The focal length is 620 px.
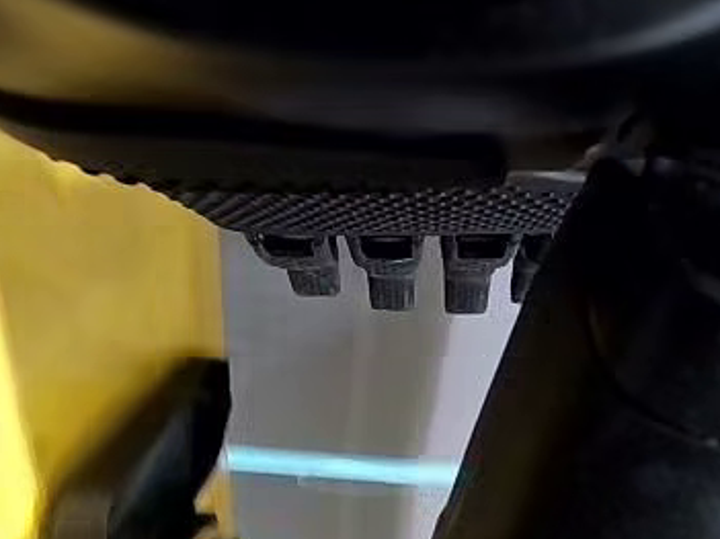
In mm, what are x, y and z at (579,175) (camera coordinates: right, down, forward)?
(24, -10, 67)

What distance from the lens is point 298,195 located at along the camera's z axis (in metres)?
0.089

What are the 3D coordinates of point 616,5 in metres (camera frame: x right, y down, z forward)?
(0.019, -0.019, 0.046)

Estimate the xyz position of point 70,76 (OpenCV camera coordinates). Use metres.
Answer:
(-0.025, -0.016, 0.061)

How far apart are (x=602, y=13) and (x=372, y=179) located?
0.118 ft

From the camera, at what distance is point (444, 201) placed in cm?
9.0

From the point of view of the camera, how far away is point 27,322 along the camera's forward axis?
357 mm

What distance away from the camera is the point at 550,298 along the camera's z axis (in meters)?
0.062

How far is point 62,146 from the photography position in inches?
2.80

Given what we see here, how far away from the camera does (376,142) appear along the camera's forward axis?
65mm

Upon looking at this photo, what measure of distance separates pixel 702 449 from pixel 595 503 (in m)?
0.012

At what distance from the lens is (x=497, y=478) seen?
0.215 ft

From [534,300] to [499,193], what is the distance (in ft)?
0.079

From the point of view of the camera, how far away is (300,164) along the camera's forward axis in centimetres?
7.3

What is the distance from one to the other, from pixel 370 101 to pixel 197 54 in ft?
0.046

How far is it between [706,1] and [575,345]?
0.099 ft

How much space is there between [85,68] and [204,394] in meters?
0.530

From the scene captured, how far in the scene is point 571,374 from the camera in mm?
58
